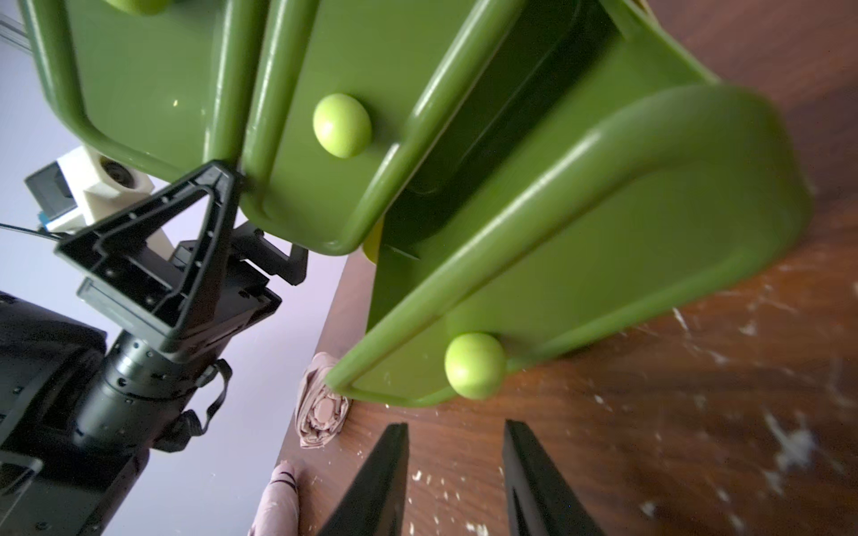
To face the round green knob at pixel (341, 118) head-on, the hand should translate 1.6 inches to the left and 3.3 inches up.
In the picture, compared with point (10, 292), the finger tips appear lower.
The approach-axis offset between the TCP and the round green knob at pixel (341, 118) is 2.9 inches.
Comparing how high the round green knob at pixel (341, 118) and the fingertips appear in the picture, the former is higher.
